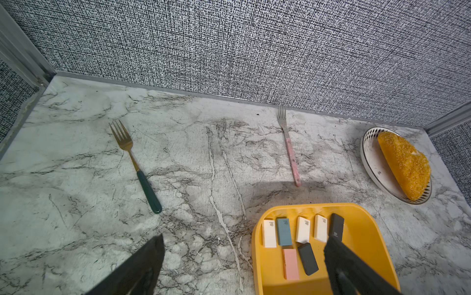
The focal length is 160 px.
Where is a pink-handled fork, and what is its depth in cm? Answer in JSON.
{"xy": [291, 150], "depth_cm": 40.3}
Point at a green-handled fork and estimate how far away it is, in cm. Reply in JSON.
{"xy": [135, 163], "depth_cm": 31.2}
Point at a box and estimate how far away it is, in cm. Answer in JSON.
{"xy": [367, 230], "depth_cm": 32.5}
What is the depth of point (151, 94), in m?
0.386
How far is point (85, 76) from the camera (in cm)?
38.3
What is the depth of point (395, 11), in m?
0.317
